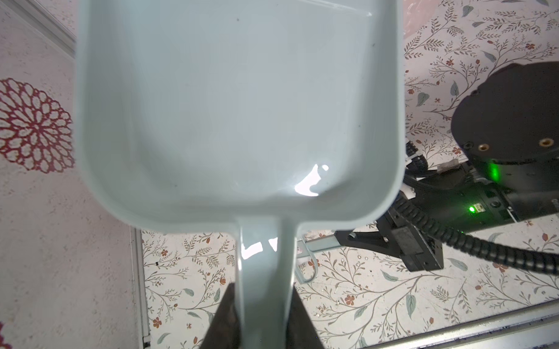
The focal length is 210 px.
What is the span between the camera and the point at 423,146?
0.425 meters

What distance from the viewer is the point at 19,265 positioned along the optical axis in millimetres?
271

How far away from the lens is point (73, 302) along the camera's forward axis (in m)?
0.328

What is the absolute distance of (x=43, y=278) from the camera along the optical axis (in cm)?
29.6

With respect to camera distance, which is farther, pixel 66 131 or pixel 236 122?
pixel 66 131

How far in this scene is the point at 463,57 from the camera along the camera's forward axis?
46.5 centimetres

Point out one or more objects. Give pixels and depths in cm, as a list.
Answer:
- pale blue dustpan [238, 105]: 8.8 cm

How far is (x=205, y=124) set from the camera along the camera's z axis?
0.279ft

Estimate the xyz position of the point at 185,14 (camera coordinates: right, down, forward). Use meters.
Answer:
(-0.038, -0.060, 0.081)

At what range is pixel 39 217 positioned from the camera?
0.314 meters

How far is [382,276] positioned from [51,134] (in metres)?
0.682

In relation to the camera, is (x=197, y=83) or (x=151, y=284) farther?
(x=151, y=284)

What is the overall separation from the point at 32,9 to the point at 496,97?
2.468ft

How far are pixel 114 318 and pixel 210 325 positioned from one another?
0.512 meters

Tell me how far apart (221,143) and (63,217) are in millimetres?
476

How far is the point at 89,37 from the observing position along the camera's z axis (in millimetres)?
59

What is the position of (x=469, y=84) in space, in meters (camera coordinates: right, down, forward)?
(0.370, -0.165, 0.448)

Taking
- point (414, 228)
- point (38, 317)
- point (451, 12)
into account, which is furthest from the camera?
point (451, 12)
